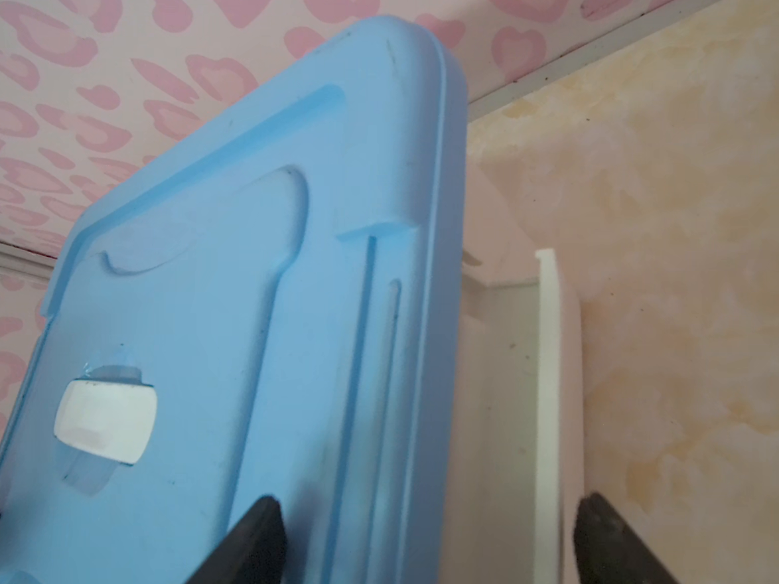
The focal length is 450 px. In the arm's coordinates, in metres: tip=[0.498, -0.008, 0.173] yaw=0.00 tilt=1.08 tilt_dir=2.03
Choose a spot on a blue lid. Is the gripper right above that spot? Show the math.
Blue lid: pixel (255, 283)
Going straight down, the gripper lands at: (420, 521)
Gap right in the image ≈ -0.053 m
Gap up in the image ≈ 0.060 m
Image right, in the arm's axes = (cos(yaw), sin(yaw)) = (cos(0.00), sin(0.00)) = (1.000, 0.000)
Image up, in the arm's axes = (-sin(yaw), cos(yaw)) = (0.000, 1.000)
Move = gap right · image right + gap up · image up = -0.053 · (1.000, 0.000) + 0.060 · (0.000, 1.000) = (-0.053, 0.060) m
New position = tip + move = (0.498, -0.008) + (-0.053, 0.060) = (0.445, 0.052) m
Distance to move = √((-0.053)² + 0.060²) = 0.080 m
Lined up (within 0.02 m)? 0.080 ≥ 0.02, so no
